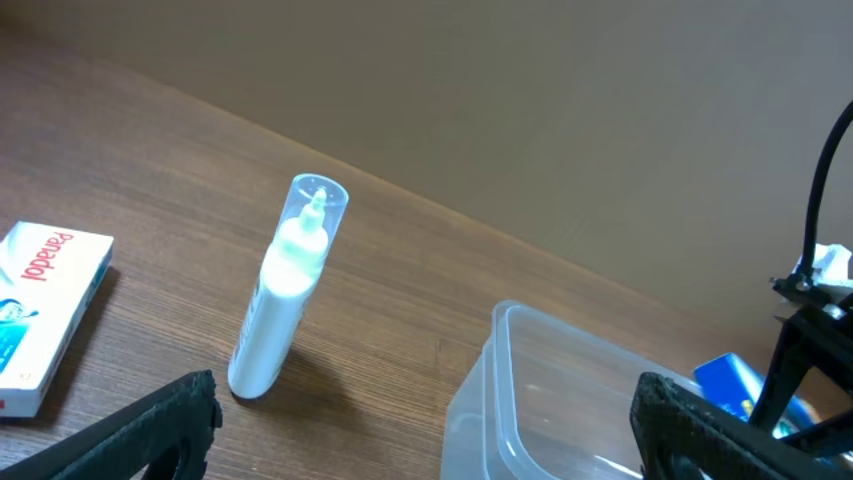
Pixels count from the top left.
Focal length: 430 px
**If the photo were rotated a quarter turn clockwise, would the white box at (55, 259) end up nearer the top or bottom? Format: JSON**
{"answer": "top"}

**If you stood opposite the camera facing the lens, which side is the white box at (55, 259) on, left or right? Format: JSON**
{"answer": "right"}

